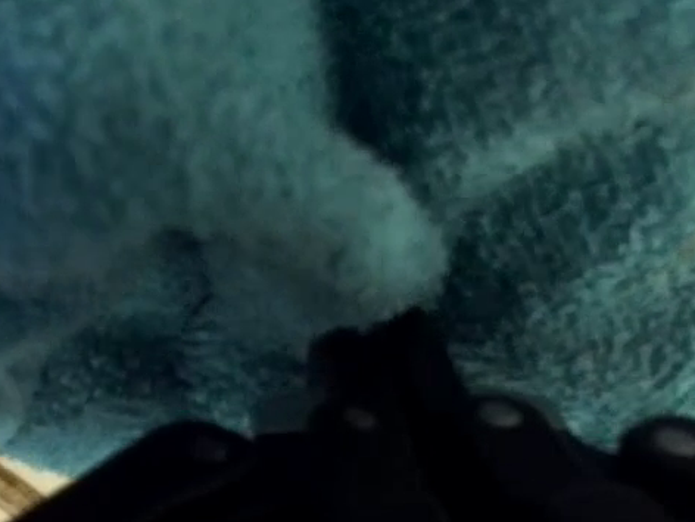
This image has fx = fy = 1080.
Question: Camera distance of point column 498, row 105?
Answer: About 13.3 cm.

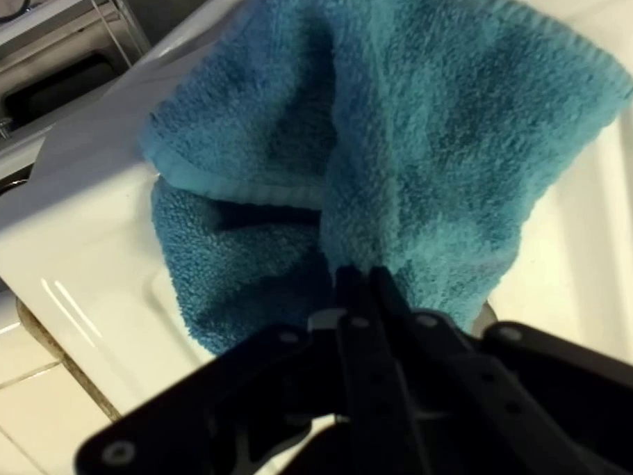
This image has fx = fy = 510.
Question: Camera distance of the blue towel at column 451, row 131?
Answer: About 16.3 cm.

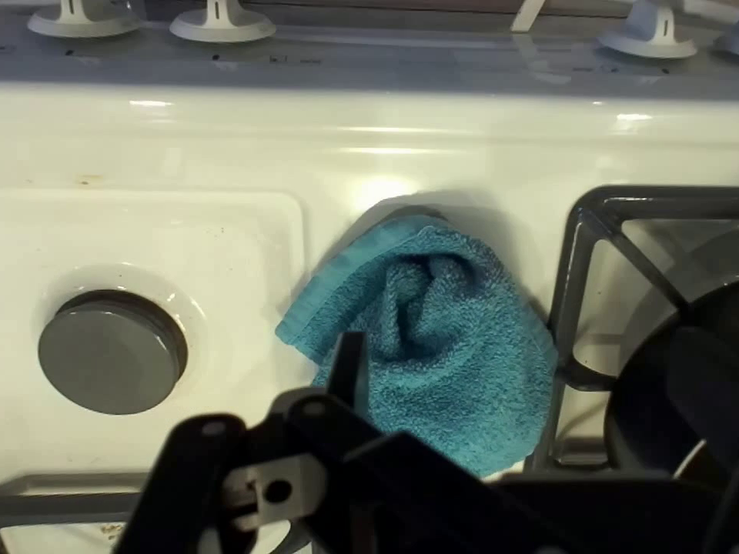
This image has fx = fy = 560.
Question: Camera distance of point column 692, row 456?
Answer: About 24.3 cm.

